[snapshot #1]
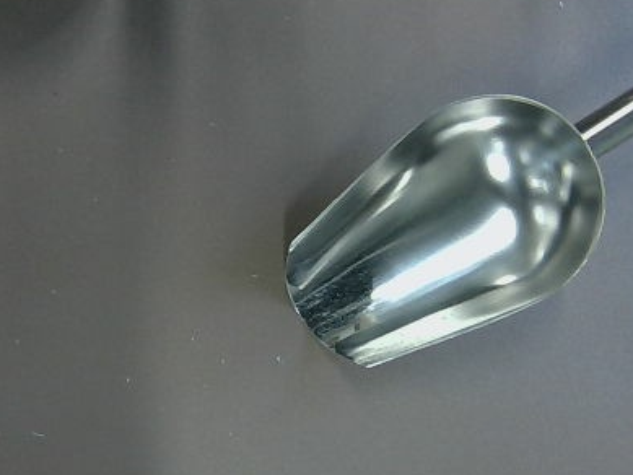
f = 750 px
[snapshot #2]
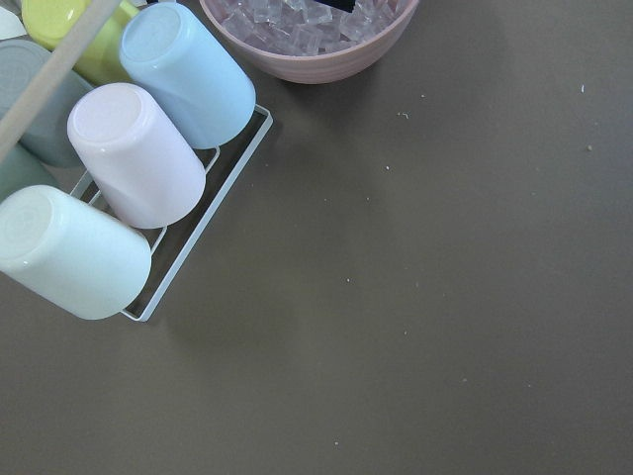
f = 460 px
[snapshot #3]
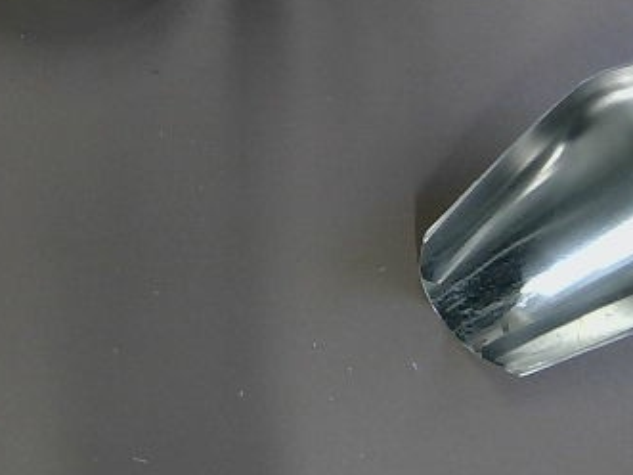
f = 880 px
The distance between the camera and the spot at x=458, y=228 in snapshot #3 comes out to 14.3 inches.
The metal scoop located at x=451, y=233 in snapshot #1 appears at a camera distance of 13.8 inches.
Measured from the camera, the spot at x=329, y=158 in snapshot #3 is 15.1 inches away.
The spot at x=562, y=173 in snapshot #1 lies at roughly 13.7 inches from the camera.
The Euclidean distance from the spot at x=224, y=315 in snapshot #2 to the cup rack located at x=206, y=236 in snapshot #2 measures 3.0 inches.
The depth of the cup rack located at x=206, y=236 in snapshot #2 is 17.1 inches.
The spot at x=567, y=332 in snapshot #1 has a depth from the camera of 15.1 inches.
